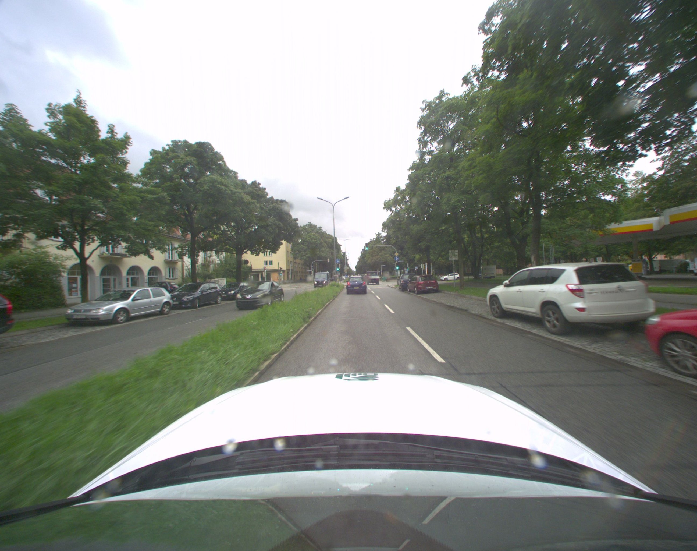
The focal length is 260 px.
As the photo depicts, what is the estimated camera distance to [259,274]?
7591cm

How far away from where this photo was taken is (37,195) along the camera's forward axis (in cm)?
1053

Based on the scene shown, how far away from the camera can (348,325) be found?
7908mm

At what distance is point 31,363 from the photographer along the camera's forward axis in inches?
211

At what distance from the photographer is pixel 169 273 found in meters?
32.3

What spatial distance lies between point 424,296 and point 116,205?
17.1m

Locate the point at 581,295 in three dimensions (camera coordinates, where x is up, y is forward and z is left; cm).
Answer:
(-45, 562, -492)

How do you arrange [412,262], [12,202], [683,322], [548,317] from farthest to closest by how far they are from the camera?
[412,262] → [12,202] → [548,317] → [683,322]

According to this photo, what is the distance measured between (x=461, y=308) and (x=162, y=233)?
53.4ft

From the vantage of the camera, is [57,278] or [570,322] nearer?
[570,322]

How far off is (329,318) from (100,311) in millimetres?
9017

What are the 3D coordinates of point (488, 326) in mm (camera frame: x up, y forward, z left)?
(-1487, 7433, -3851)

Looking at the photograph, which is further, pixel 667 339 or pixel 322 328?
pixel 322 328

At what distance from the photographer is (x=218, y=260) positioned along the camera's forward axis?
4432 cm

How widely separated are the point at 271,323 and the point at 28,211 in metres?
11.7

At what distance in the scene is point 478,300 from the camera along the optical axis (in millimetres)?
13675

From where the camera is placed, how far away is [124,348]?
617cm

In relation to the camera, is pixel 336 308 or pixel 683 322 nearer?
pixel 683 322

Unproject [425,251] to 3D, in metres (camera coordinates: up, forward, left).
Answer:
(2.32, 26.81, -7.42)

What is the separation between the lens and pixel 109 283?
2588 centimetres

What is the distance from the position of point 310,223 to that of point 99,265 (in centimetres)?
5680

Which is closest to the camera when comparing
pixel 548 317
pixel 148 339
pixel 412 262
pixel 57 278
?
pixel 548 317

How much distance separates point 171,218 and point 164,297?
7.09m
